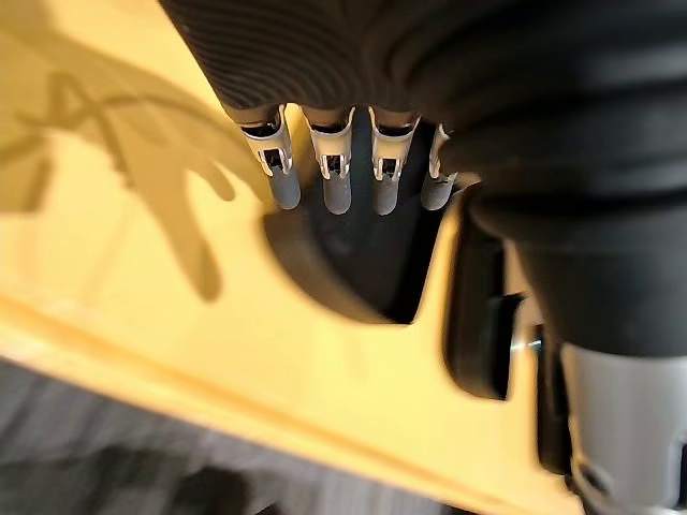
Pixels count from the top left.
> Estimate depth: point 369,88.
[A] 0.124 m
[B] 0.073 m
B
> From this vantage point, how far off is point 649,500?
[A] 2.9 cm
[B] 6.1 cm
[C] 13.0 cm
B
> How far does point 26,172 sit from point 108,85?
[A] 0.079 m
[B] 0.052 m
B
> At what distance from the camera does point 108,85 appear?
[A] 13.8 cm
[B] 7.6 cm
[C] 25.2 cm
A
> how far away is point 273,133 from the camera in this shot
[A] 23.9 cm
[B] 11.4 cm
B
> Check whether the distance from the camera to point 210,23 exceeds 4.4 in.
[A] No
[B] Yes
A
